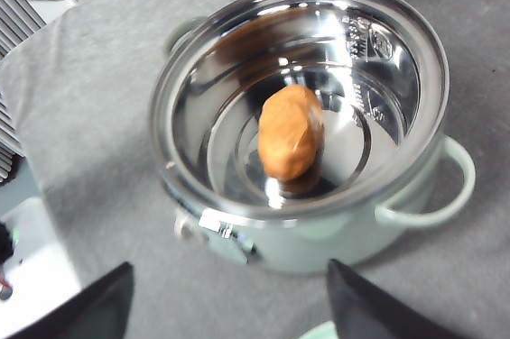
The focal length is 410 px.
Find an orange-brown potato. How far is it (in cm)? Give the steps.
Position in the image: (290, 141)
Edges: (290, 85), (290, 179)
Size in pixels = 179 - 85 = 94 px
Physical size ≈ 8.6 cm
Depth = focal length · physical size / size in pixels = 410 · 8.6 / 94 = 37.5 cm
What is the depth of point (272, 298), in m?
0.387
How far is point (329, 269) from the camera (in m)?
0.132
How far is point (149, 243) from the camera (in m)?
0.456
